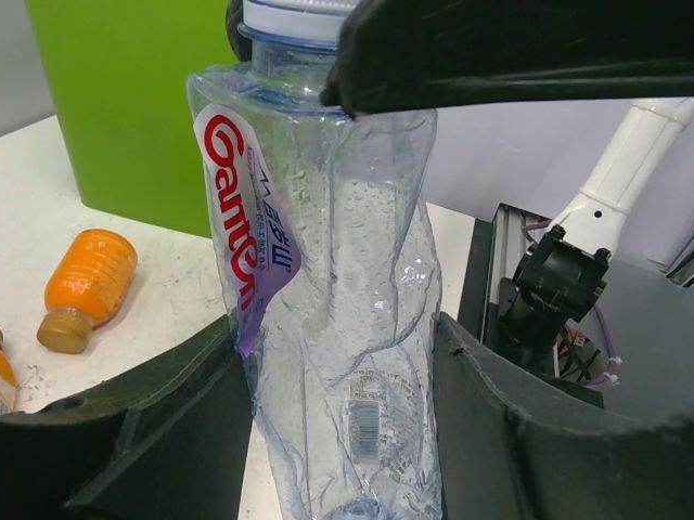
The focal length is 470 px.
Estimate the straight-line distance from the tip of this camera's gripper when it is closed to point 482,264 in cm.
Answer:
55.2

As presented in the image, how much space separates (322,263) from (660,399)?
58.5 cm

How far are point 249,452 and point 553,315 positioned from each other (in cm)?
33.7

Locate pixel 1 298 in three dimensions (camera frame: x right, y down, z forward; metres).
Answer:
(-0.344, 0.038, 0.471)

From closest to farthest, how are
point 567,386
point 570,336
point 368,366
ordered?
point 368,366 < point 567,386 < point 570,336

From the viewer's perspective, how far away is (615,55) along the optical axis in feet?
0.261

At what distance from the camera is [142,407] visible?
0.237 ft

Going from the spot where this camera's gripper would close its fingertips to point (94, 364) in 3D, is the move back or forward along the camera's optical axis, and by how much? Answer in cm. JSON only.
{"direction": "forward", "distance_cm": 28.2}

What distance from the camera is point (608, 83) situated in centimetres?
8.0

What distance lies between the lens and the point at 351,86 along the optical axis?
0.070m

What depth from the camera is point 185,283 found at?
1.746 ft

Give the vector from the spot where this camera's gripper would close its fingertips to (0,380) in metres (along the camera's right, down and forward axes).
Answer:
(-0.267, 0.075, 0.216)

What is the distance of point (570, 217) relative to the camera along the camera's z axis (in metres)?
0.452

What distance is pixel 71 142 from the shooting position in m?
0.545

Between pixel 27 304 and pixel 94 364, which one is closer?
pixel 94 364

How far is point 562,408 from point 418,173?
0.176ft

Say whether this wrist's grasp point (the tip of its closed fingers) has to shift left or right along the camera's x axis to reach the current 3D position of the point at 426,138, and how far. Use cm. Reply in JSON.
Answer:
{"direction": "right", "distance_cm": 1.8}

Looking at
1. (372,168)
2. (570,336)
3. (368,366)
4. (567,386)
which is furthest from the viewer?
(570,336)

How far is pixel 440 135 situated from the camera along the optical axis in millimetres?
768

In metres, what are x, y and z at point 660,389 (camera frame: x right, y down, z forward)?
(0.373, 0.154, 0.540)

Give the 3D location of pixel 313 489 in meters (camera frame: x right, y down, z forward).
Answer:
(-0.009, 0.065, 0.131)

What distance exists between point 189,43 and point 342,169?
16.43 inches

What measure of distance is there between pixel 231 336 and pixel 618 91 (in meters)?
0.097

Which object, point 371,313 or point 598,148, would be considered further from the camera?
point 598,148

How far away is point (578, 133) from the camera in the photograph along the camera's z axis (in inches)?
27.84

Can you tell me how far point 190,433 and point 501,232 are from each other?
28.27 inches

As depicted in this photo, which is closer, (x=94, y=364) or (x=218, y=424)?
(x=218, y=424)
